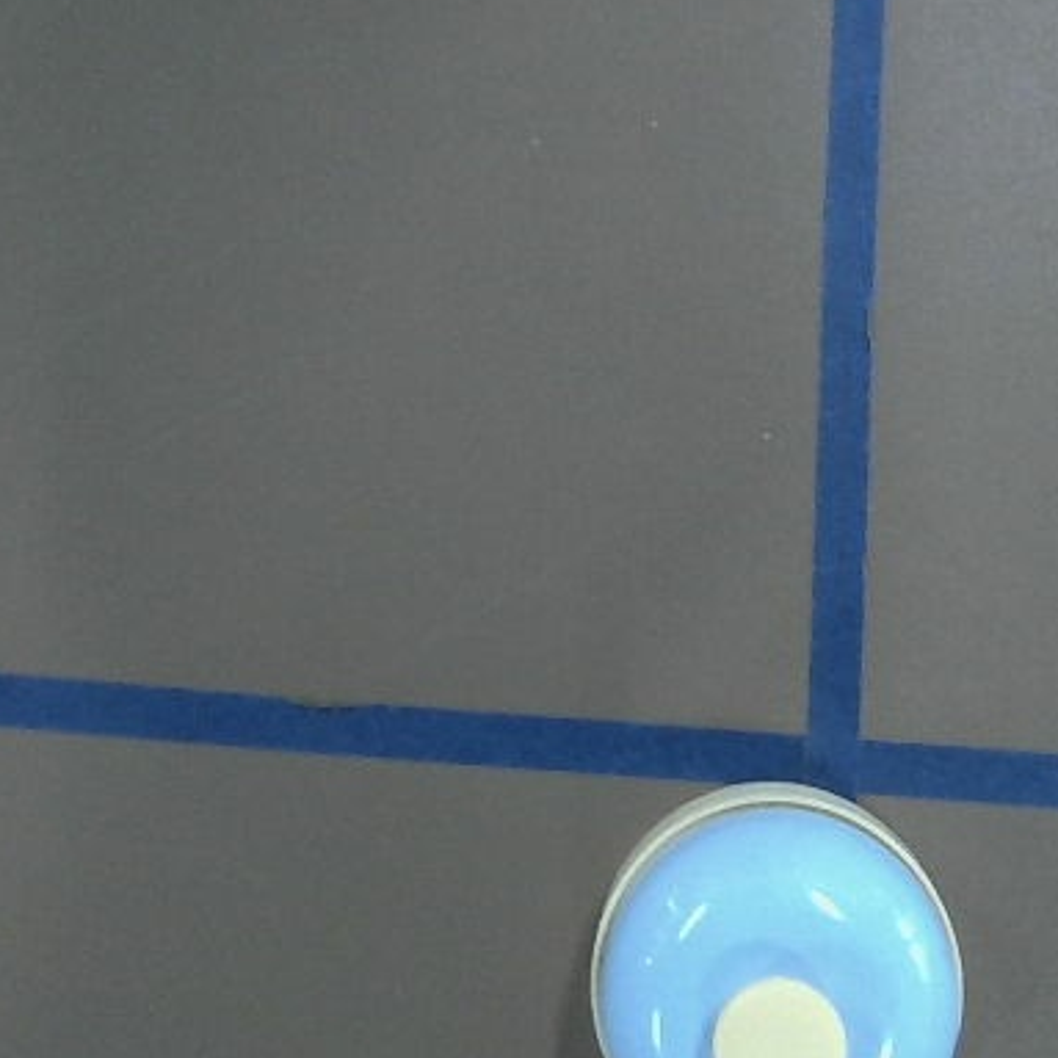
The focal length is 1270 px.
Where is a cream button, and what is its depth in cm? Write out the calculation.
Position in the image: (774, 1034)
Edges: (714, 1038), (846, 1038)
Size in pixels = 846 - 714 = 132 px
Actual size ≈ 1.9 cm
Distance from the camera = focal length · actual size / size in pixels = 1270 · 1.9 / 132 = 18.3 cm
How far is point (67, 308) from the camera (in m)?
0.245
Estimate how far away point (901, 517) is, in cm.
23.7
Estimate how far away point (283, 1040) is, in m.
0.232
